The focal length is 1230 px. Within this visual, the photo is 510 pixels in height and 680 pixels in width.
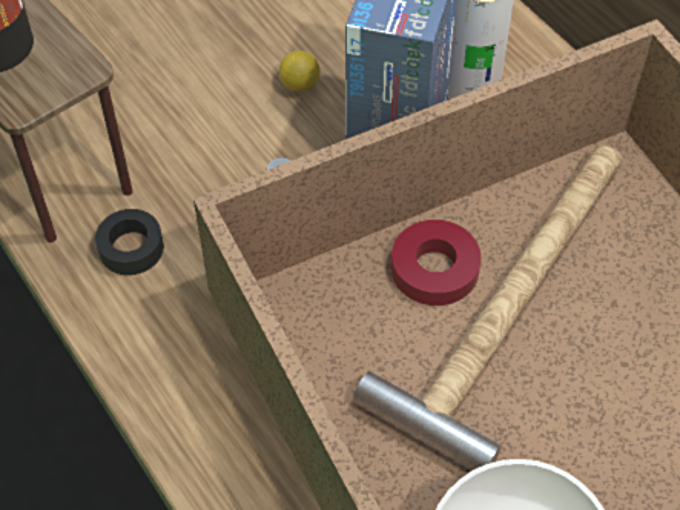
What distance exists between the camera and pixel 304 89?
3.587 feet

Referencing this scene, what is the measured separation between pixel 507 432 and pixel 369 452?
10.3 cm

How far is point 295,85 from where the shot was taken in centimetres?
108.6

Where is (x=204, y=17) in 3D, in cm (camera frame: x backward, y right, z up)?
(-116.2, -12.9, 22.6)

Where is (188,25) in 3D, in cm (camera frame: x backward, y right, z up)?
(-115.7, -14.4, 21.8)

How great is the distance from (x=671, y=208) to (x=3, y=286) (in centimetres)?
119.8

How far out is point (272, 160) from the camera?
41.73 inches

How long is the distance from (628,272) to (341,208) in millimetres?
236

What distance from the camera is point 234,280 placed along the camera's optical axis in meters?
0.856

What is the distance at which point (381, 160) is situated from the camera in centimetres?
93.9

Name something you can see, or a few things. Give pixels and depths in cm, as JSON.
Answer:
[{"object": "box", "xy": [399, 34], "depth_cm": 89.3}, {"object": "ball", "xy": [300, 71], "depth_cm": 107.9}]

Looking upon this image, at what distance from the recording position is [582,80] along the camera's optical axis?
0.983 m

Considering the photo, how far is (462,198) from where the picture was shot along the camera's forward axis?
1.033m

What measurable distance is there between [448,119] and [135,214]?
270mm

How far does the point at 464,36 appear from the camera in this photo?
1024 mm
